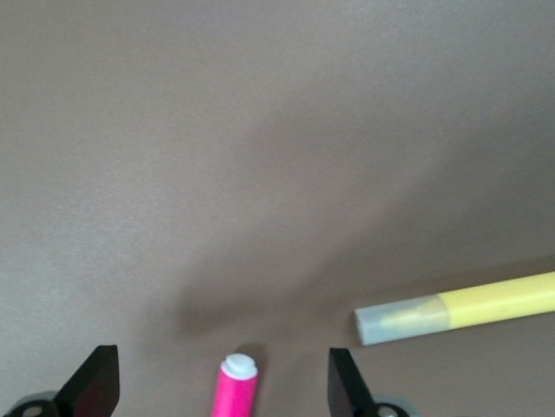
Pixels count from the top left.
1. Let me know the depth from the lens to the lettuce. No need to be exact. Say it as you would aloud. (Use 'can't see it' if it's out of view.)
can't see it
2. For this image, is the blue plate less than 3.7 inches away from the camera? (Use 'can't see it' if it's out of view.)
can't see it
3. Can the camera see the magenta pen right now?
Yes
